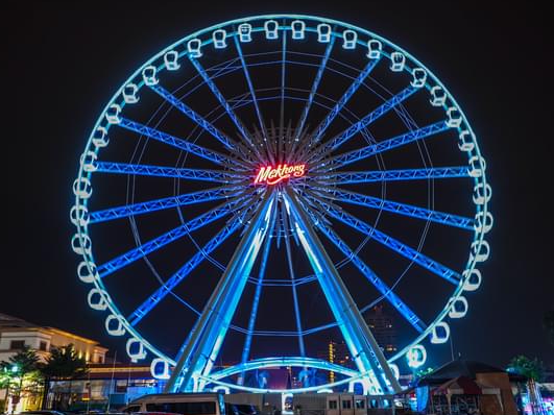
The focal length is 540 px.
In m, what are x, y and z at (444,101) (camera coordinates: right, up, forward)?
(8.80, 5.55, 28.55)

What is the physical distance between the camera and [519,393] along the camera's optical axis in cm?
2943

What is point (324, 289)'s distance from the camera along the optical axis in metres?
26.9

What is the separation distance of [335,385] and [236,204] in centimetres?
1078

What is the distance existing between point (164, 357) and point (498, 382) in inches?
654

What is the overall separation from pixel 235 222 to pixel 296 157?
14.7ft

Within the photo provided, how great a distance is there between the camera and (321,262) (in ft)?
86.0

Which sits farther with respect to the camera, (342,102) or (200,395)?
(342,102)

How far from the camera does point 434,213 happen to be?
89.0 ft

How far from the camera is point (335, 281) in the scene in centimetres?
2595

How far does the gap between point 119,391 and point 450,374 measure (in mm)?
47322

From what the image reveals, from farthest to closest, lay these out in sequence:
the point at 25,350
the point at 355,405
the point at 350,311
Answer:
the point at 25,350 > the point at 355,405 > the point at 350,311

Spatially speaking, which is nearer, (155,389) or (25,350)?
(155,389)

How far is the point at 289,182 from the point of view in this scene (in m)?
27.0

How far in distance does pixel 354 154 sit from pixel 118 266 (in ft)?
41.9

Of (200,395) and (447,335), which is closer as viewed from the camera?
(200,395)

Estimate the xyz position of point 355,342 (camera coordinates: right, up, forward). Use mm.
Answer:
(3800, -6556, 26352)

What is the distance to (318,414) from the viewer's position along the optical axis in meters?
34.9

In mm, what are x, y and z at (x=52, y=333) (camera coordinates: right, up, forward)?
(-26057, -14603, 63259)

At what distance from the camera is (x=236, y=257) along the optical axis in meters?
26.2

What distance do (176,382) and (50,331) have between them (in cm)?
4371

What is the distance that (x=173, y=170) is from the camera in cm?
2728

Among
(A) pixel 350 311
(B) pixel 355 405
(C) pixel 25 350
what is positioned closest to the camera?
(A) pixel 350 311
